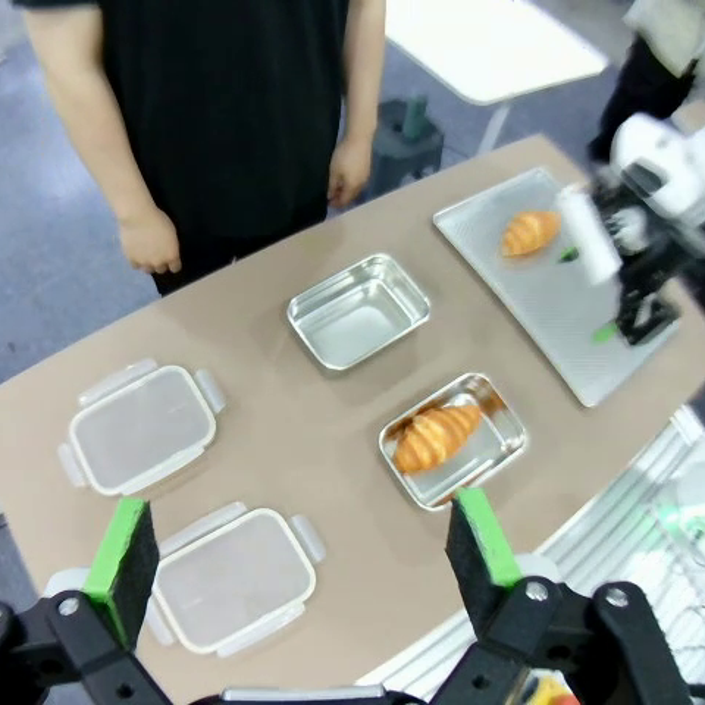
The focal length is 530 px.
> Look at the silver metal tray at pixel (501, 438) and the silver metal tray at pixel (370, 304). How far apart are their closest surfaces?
~9.9 centimeters
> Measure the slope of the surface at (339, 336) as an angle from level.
~2°
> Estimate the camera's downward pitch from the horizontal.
~63°
